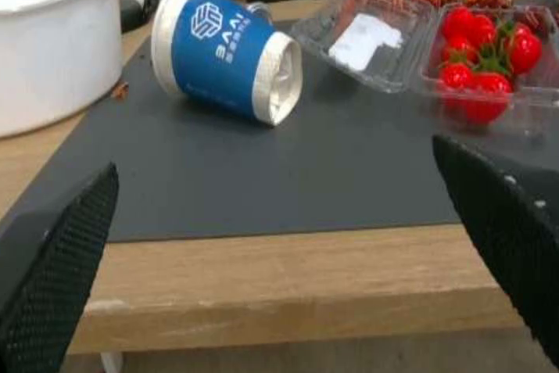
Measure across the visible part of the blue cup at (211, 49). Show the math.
Actual size ≈ 13.6 cm
Endpoints: (156, 15), (297, 102)
Size in the image = √((297 - 156)² + (102 - 15)²) = 166 px
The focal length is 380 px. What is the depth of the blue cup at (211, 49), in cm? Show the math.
Depth = focal length · actual size / size in the image = 380 · 13.6 / 166 = 31.1 cm
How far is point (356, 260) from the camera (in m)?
0.20
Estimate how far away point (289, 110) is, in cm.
33.3
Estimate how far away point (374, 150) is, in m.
0.28
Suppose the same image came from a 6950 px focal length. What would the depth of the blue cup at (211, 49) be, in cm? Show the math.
Depth = focal length · actual size / size in the image = 6950 · 13.6 / 166 = 569.4 cm
